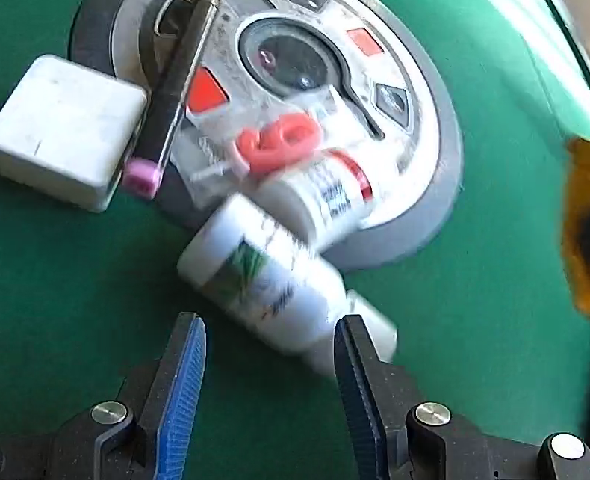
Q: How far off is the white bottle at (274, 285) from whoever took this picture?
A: 14.8 centimeters.
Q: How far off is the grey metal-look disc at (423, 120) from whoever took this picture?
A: 26.5 centimeters.
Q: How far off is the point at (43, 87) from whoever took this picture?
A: 14.5 centimeters.
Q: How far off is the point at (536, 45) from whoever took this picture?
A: 41.8 centimeters.
